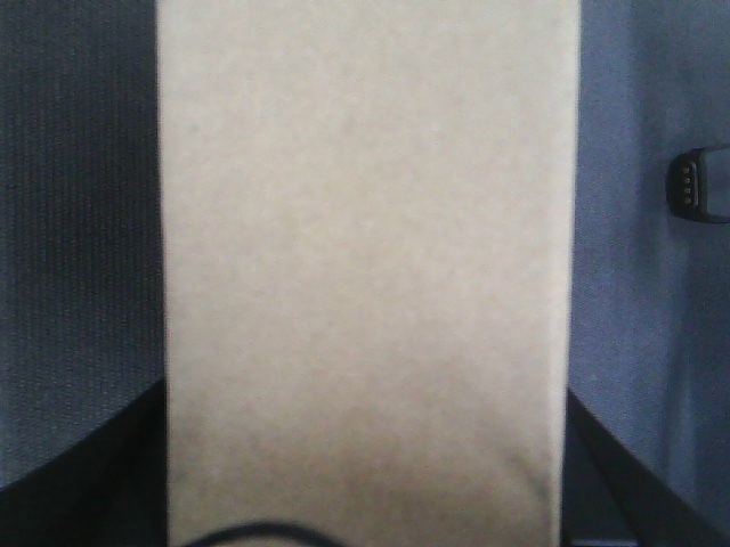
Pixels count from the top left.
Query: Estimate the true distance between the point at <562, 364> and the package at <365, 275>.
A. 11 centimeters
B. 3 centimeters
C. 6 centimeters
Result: B. 3 centimeters
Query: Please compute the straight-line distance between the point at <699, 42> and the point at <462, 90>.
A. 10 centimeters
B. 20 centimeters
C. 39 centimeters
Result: C. 39 centimeters
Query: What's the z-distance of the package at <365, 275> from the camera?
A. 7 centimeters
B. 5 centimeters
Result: A. 7 centimeters
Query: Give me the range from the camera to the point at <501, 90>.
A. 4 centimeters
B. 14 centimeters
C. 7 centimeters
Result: C. 7 centimeters
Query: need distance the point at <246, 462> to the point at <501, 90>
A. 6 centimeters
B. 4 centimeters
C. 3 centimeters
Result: A. 6 centimeters
